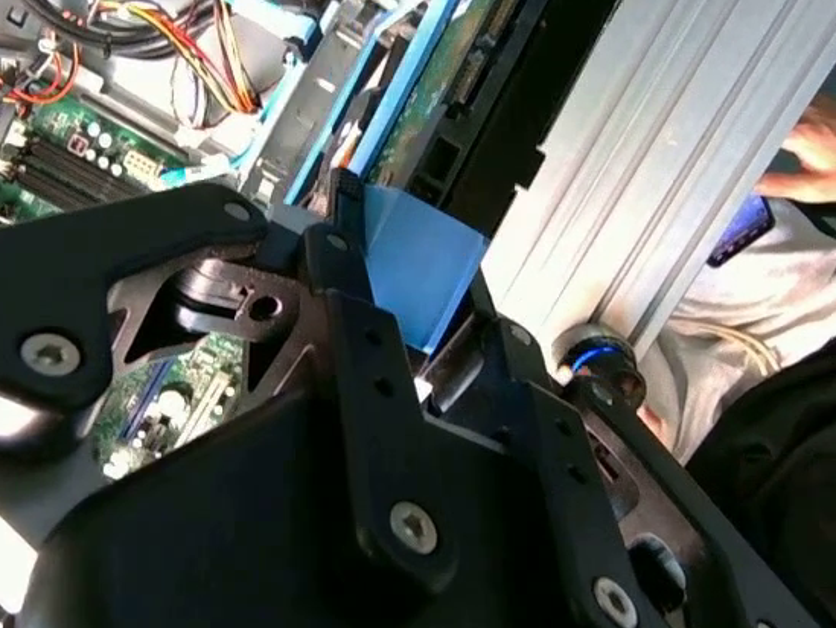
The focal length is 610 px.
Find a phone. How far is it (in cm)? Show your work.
Pixel: (754, 220)
Opposite edges: (709, 264), (768, 205)
Span in pixels = √((768 − 709)² + (264 − 205)²) = 83 px
True span ≈ 8.3 cm
Distance = focal length × true span ÷ span in pixels = 610 × 8.3 ÷ 83 = 61.0 cm
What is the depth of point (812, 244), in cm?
70.0
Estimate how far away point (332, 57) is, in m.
0.27
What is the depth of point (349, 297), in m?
0.10
